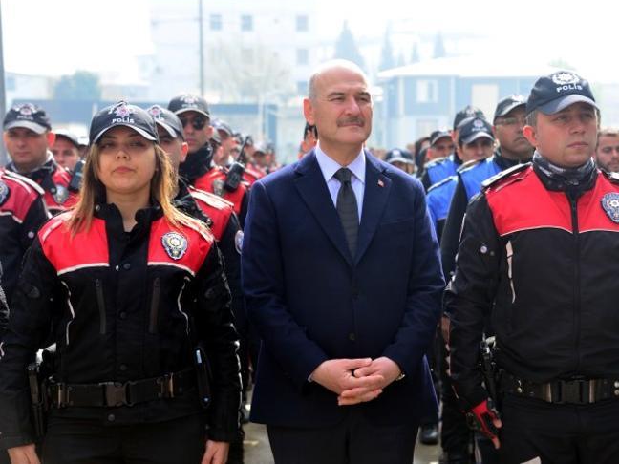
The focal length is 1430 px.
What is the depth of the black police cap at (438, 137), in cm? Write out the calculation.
Endpoints: (428, 139), (450, 131)
Real size ≈ 16.3 cm
Size in pixels = √((450 − 428)² + (139 − 131)²) = 23 px
Depth = focal length × real size / size in pixels = 1430 × 16.3 / 23 = 1013.4 cm
